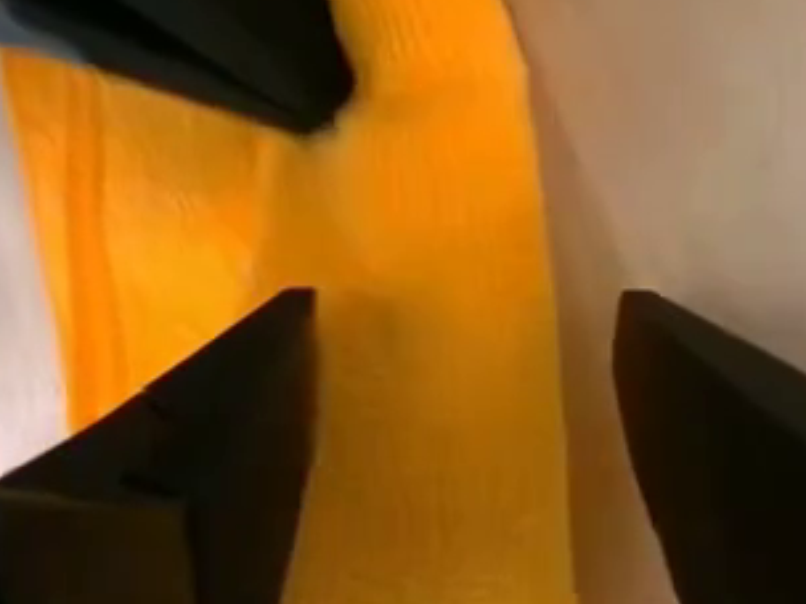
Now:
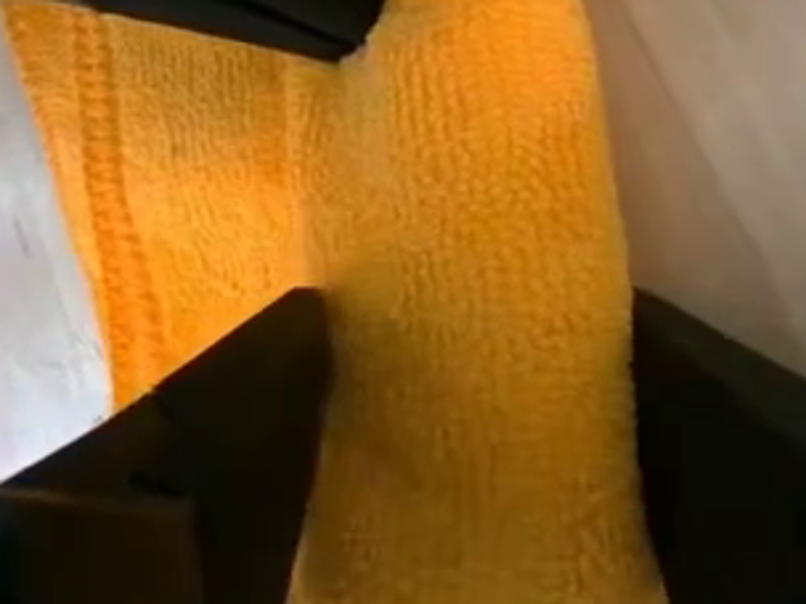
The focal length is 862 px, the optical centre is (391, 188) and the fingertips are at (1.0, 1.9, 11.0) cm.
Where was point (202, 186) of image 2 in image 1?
[176, 239]
